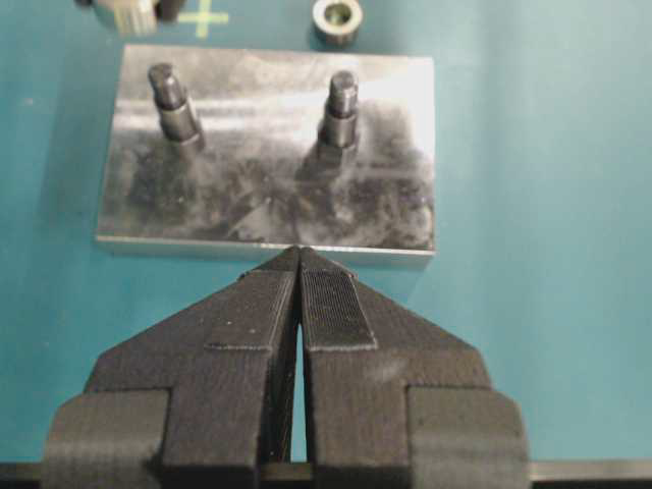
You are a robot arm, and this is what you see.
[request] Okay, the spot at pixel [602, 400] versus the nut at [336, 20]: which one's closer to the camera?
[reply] spot at pixel [602, 400]
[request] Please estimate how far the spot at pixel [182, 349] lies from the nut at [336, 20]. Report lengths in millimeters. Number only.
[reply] 283
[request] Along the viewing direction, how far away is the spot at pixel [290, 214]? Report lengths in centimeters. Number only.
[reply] 28.6
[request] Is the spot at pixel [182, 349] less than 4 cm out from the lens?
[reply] Nope.
